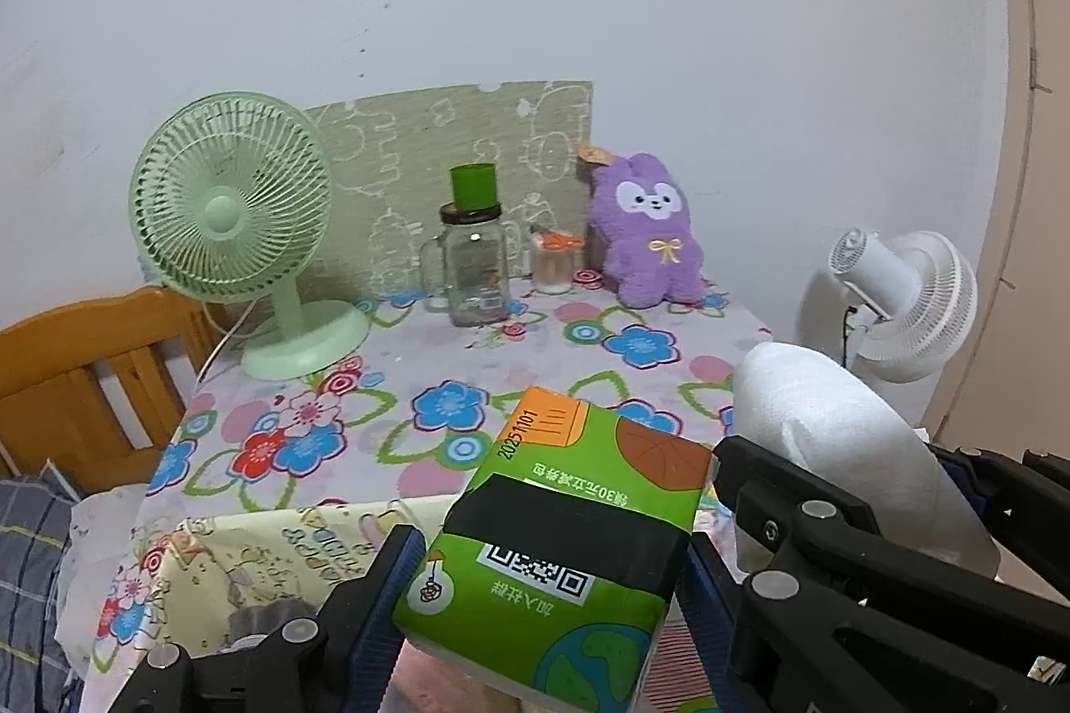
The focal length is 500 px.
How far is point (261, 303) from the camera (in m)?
0.624
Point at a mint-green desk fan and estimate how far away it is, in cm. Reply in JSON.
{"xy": [230, 187], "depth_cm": 34.0}
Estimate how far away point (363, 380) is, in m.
0.499
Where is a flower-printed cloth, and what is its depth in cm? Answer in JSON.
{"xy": [401, 419], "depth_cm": 44.5}
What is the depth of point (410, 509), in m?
0.233
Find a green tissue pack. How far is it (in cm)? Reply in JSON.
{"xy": [543, 587], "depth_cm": 9.4}
